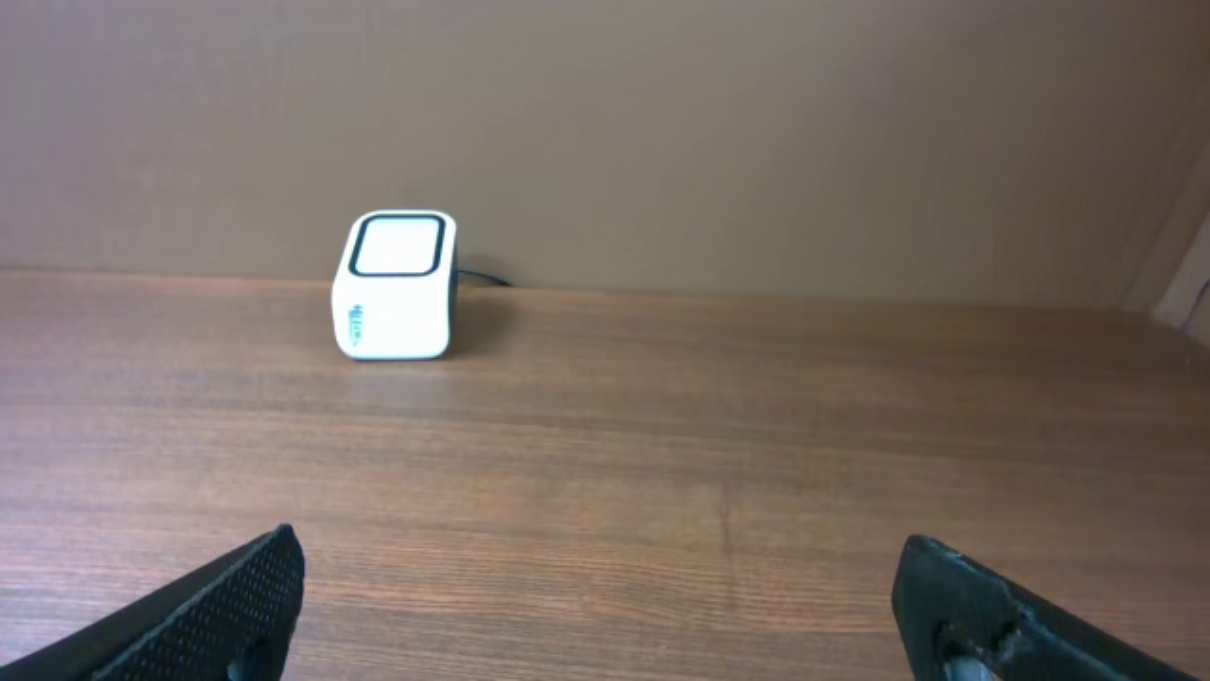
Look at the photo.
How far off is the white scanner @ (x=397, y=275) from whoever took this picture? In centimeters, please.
roughly 48.5 cm
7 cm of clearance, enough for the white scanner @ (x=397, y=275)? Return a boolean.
false
